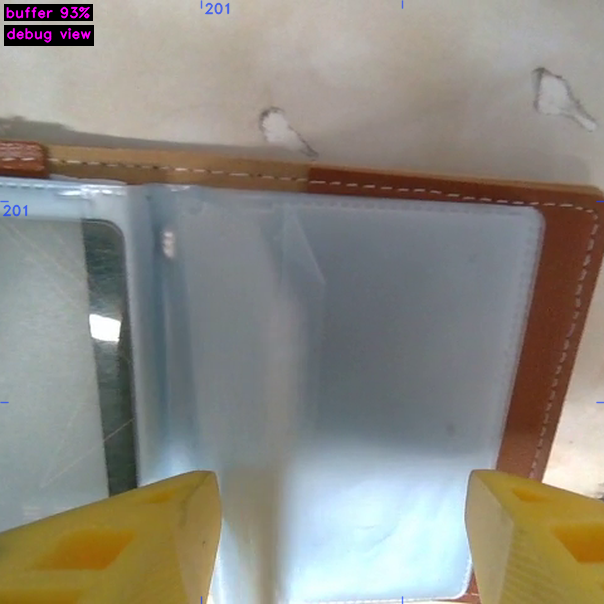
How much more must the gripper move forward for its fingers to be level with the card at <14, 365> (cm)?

1.2

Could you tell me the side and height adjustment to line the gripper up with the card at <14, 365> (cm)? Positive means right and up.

[-6.4, 2.1]

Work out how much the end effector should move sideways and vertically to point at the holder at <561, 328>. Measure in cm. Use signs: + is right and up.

[4.7, 2.3]

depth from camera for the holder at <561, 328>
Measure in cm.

10.5

